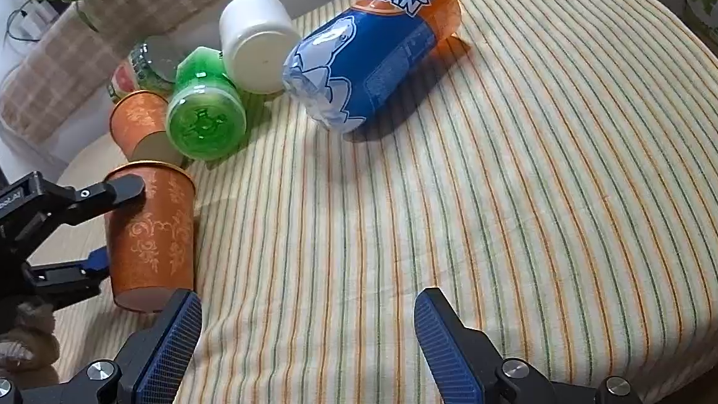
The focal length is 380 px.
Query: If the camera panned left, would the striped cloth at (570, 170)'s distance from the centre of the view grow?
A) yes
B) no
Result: A
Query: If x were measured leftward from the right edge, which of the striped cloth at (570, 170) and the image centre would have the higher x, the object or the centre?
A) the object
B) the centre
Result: B
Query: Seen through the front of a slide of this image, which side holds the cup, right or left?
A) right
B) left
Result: B
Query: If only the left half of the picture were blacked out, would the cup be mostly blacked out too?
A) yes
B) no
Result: A
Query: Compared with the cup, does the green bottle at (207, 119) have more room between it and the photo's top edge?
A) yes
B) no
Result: B
